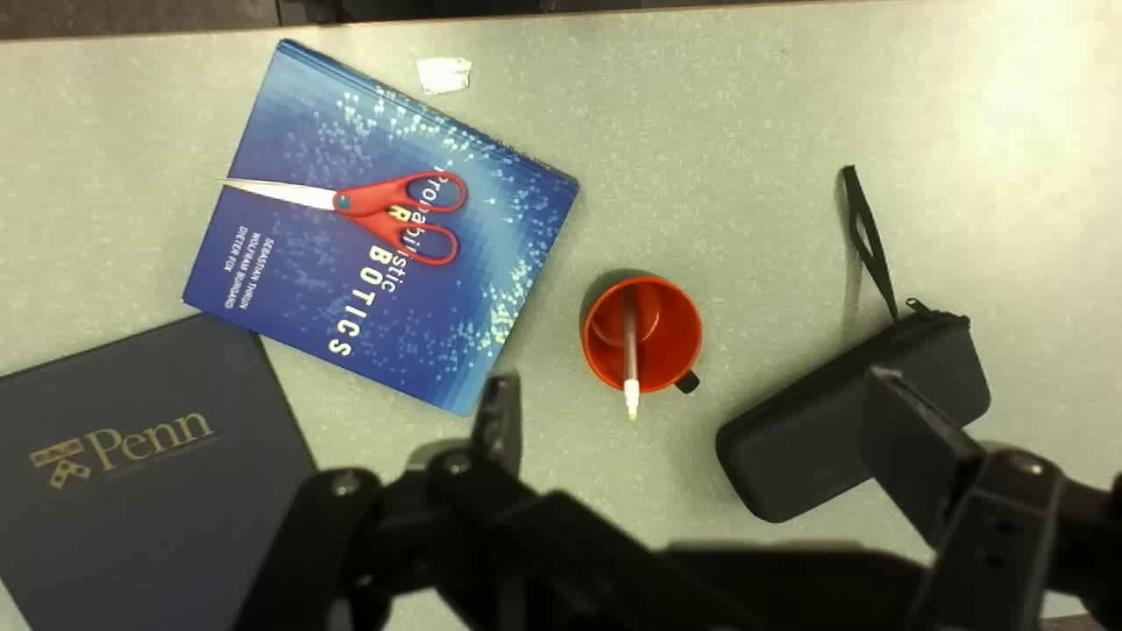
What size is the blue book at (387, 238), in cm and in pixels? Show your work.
Physical size ≈ 23.4 cm
Opposite edges: (231, 168), (524, 300)
Size in the image = √((524 - 231)² + (300 - 168)²) = 321 px
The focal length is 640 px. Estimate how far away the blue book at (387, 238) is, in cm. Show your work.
Depth = focal length · physical size / size in the image = 640 · 23.4 / 321 = 46.7 cm
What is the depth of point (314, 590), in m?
0.086
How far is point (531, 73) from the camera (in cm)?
48.9
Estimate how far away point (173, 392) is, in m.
0.526
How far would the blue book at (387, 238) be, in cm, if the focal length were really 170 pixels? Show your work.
Depth = focal length · physical size / size in the image = 170 · 23.4 / 321 = 12.4 cm
